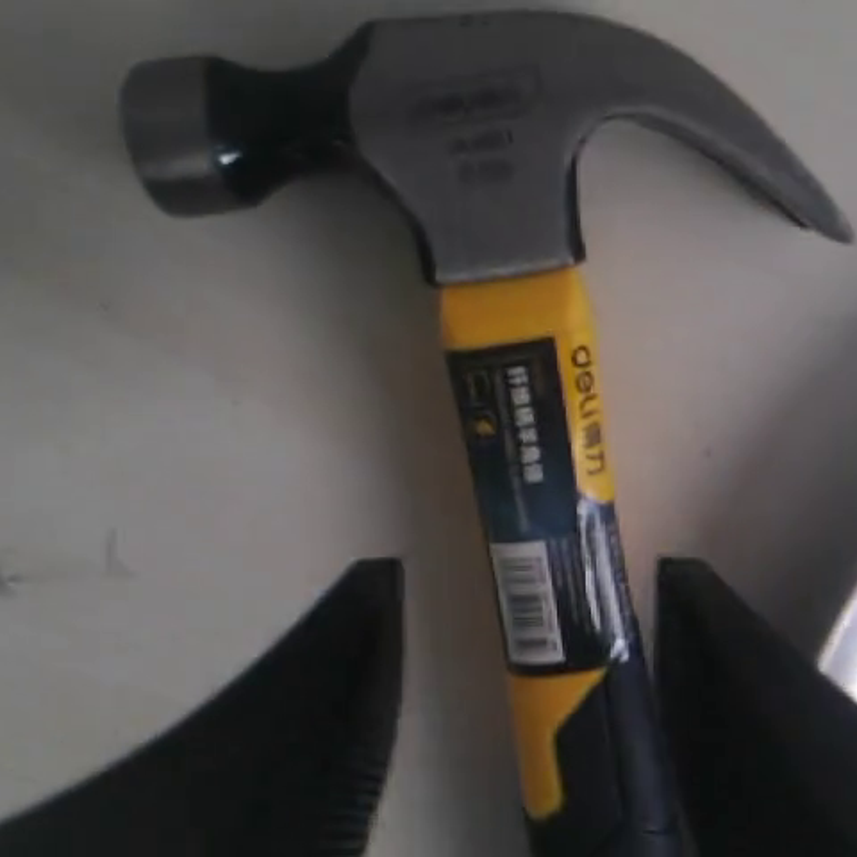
If the gripper moves 7 centimeters in the direction it points, is it still short of the hammer, or not? Return a boolean.

false

Relative to the hand, does the hammer fall on the left or right?

left

How big a vertical shift, in the gripper's frame, aims the gripper at the hammer? A rough figure will do.

6 centimeters up

